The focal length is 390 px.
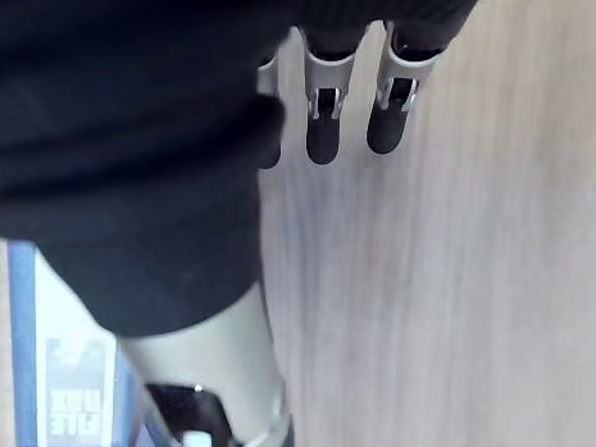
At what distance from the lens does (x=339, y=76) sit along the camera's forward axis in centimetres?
14.2

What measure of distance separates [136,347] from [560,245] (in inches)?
4.74

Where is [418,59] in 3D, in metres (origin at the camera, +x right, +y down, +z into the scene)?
(0.035, -0.048, 0.120)

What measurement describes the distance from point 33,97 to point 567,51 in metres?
0.14

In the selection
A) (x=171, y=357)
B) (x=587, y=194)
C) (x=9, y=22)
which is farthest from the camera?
(x=587, y=194)

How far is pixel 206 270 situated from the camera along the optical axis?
0.194ft

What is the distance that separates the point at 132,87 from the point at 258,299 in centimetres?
4.0

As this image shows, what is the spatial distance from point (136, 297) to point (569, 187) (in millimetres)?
122

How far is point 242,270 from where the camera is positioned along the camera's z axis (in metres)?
0.06

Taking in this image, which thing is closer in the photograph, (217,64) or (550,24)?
(217,64)

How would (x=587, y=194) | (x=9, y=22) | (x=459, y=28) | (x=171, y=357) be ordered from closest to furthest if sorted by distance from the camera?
(x=9, y=22) → (x=171, y=357) → (x=459, y=28) → (x=587, y=194)

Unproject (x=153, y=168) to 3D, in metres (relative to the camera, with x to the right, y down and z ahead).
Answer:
(-0.020, -0.007, 0.052)

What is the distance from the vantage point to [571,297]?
11.8 centimetres

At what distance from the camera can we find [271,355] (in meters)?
0.07

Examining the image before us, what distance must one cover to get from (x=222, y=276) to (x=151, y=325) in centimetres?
1.3

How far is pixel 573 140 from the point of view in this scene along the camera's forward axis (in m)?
0.12

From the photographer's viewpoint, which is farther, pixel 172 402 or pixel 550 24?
pixel 550 24

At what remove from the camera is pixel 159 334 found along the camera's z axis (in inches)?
2.33

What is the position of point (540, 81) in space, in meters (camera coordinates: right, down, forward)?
(0.072, -0.042, 0.124)

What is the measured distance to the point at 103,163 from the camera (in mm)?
49

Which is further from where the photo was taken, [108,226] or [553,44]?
[553,44]

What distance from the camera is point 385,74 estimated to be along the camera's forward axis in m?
0.14

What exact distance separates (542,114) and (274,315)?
14.5cm
